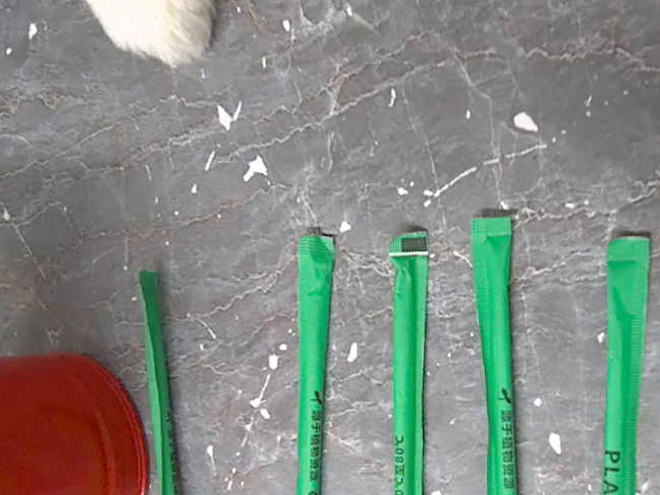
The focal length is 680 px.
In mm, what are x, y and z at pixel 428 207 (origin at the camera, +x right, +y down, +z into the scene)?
(38, -13, 255)

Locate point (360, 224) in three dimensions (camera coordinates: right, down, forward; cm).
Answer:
(1.4, -0.7, 26.9)

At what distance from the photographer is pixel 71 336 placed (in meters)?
0.340

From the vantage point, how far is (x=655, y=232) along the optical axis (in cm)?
21.2

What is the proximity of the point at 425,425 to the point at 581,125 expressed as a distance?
4.50 inches

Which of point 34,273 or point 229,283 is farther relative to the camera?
point 34,273

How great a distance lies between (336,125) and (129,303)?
0.121 meters

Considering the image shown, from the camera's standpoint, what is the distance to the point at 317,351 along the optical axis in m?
0.271

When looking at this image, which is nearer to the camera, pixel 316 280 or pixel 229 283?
pixel 316 280

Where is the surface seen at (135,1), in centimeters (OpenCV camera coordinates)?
(-6.5, -8.0, 29.2)

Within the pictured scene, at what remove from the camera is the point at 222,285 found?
0.984 ft

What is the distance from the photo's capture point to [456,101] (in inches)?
9.97

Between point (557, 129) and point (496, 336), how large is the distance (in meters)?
0.070

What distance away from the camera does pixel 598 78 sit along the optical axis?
0.227 m

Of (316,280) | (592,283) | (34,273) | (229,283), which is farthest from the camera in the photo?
(34,273)

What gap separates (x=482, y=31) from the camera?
9.86 inches

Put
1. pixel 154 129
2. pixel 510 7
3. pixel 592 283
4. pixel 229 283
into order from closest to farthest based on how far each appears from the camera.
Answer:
pixel 592 283, pixel 510 7, pixel 229 283, pixel 154 129

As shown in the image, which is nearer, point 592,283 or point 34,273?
point 592,283

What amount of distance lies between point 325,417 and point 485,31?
0.146m

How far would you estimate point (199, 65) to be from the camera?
31.3cm

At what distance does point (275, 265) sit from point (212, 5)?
3.89 inches

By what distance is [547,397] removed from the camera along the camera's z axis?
0.738 feet

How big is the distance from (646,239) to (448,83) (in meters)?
0.089
